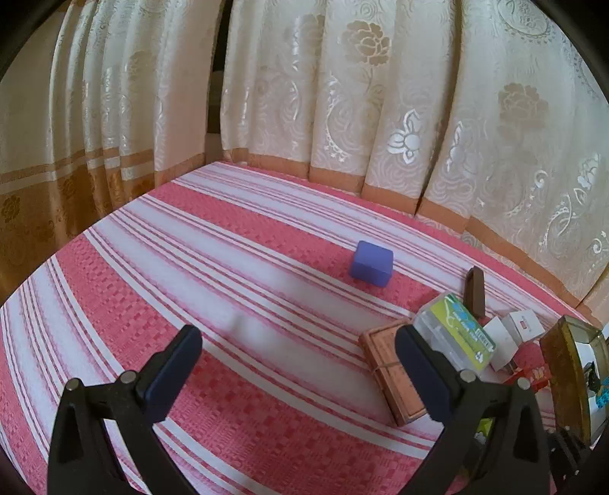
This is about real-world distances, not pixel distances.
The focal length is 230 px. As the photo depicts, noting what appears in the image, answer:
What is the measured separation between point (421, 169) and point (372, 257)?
185 mm

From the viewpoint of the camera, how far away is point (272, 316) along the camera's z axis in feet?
0.563

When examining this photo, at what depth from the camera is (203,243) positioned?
22.5 centimetres

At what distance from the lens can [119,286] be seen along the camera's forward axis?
16.4 centimetres

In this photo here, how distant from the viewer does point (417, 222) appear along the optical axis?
1.081 ft

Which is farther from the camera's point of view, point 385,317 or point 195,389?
point 385,317

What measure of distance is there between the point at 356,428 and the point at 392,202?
0.321 meters

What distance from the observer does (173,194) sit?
0.301 metres

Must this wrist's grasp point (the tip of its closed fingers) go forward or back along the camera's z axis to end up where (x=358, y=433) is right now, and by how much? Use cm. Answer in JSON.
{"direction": "back", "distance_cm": 2.1}

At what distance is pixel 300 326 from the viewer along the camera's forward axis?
0.168 metres

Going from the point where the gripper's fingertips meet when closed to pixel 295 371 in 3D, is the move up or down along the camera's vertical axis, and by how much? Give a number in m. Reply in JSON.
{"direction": "down", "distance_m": 0.037}

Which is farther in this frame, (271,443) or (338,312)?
(338,312)

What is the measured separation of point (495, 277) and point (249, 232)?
1.170 feet

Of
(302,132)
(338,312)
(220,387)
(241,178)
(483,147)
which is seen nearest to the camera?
(220,387)

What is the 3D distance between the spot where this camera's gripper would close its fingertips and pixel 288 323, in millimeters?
40

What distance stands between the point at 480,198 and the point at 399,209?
0.494 feet

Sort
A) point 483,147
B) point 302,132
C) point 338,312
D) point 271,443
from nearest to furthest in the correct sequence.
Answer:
1. point 271,443
2. point 338,312
3. point 483,147
4. point 302,132

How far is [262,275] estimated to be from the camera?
0.664 feet

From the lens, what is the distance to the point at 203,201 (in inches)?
11.42

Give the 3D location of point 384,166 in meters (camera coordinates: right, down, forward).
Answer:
(0.130, -0.141, 0.312)

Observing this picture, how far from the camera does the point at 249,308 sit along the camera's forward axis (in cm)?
17.4

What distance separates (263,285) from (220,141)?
362 millimetres

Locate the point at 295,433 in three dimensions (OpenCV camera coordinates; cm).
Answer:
(-0.2, 10.0, 10.8)

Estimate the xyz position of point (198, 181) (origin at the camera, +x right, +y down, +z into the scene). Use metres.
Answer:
(-0.163, -0.130, 0.341)

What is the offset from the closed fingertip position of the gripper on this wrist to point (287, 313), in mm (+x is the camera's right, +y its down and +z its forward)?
(-8, 6, 45)

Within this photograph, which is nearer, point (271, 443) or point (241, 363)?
point (271, 443)

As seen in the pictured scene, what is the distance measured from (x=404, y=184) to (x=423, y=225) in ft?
0.238
